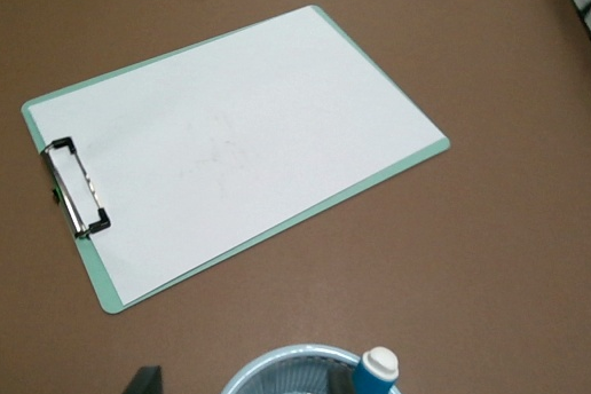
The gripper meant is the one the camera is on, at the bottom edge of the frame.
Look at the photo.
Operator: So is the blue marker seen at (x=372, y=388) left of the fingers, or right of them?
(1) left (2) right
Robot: (2)
